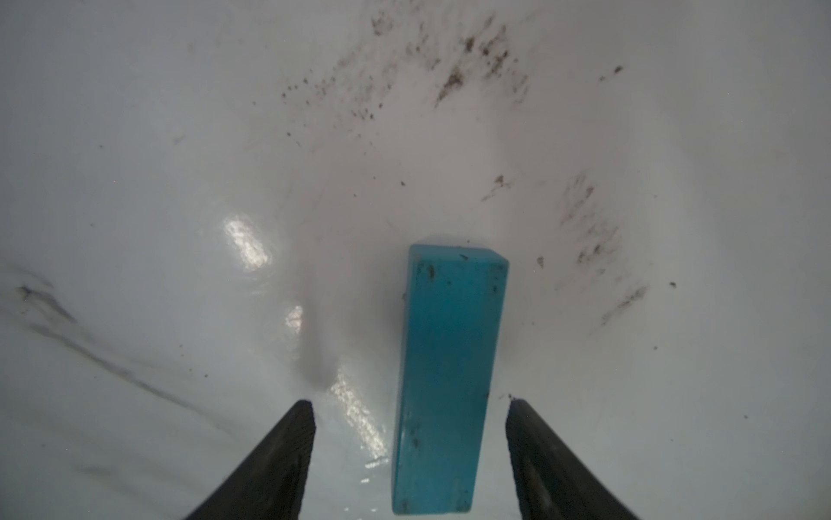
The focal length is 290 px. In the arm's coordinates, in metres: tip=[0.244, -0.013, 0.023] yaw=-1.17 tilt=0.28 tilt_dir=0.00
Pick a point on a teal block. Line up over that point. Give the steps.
Teal block: pixel (457, 280)
Going straight down, the gripper lands at: (412, 418)
Error right in the picture ≈ 0.014 m
Error up in the picture ≈ 0.043 m
Picture right, in the arm's axes = (cos(yaw), sin(yaw)) = (cos(-1.17), sin(-1.17)) = (0.390, -0.921)
Picture up, in the arm's axes = (-sin(yaw), cos(yaw)) = (0.921, 0.390)
Move = error right * picture right + error up * picture up = 0.014 * (0.390, -0.921) + 0.043 * (0.921, 0.390) = (0.045, 0.004) m
New position = tip + move = (0.244, -0.013) + (0.045, 0.004) = (0.289, -0.009) m
Distance to move = sqrt(0.045^2 + 0.004^2) = 0.045 m
Lined up to begin with (within 0.02 m)? 0.045 >= 0.02, so no
